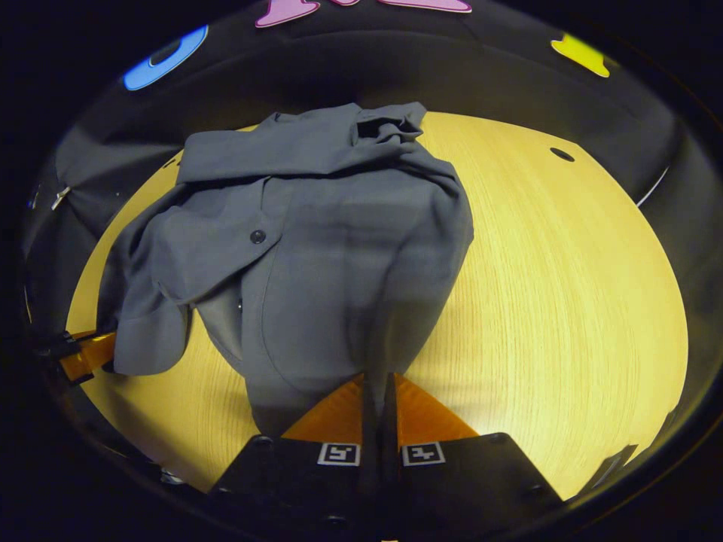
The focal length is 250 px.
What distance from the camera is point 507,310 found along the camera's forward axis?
15.8cm

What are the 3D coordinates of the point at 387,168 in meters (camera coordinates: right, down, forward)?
(0.028, -0.131, 0.250)

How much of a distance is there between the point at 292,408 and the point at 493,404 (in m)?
0.136

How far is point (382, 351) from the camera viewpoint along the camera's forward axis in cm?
15.0

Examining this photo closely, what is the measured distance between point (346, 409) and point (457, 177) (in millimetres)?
239

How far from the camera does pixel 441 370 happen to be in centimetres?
14.1

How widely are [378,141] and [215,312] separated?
0.819 feet

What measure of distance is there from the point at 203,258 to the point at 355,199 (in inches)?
6.17

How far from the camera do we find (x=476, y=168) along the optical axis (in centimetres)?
26.5

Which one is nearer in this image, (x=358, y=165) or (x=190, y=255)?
(x=190, y=255)

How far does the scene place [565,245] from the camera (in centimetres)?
18.3

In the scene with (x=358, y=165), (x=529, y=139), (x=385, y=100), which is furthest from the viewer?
(x=385, y=100)

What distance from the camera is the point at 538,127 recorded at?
353 millimetres

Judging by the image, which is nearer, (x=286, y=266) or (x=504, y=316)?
(x=504, y=316)

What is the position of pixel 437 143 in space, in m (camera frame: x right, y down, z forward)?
(0.114, -0.227, 0.314)

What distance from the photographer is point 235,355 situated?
0.157m

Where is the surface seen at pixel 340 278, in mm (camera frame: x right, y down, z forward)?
(-16, 7, 180)

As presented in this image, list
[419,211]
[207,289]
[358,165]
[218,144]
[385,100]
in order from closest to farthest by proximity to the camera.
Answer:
[207,289]
[419,211]
[358,165]
[218,144]
[385,100]

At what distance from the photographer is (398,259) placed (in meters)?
0.184

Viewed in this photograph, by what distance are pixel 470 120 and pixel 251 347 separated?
0.576 m

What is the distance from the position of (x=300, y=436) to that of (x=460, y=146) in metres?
0.416

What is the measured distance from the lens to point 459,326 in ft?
0.518

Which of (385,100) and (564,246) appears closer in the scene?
(564,246)
